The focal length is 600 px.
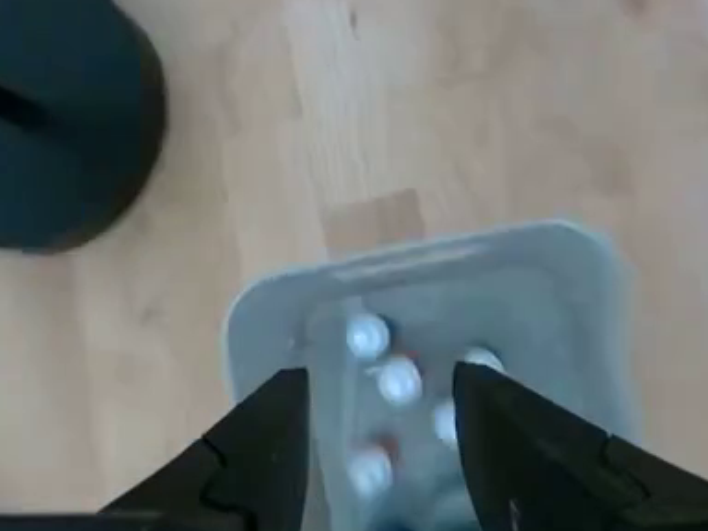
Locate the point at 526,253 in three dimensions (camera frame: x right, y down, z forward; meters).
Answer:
(0.075, -0.005, 0.267)

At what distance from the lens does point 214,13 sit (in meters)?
0.308

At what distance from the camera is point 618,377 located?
25.7 cm

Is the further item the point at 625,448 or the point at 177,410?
the point at 177,410

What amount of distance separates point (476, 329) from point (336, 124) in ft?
0.385

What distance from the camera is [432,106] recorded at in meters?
0.282

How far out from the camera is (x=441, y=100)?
28.2 cm

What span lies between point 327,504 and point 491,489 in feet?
0.659

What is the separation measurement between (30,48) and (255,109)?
122 mm

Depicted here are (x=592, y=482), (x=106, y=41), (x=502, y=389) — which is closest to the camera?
(x=592, y=482)

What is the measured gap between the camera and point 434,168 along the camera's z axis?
0.916 feet

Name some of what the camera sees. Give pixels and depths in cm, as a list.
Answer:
- tray (576, 288): 26.2 cm

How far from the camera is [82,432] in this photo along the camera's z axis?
302 mm

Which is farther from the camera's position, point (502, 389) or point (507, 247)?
point (507, 247)

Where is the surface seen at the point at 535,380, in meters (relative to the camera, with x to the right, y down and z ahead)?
(0.078, 0.050, 0.261)

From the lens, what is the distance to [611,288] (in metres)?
0.260

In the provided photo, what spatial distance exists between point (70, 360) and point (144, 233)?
0.079m

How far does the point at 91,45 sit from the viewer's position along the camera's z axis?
0.294 metres
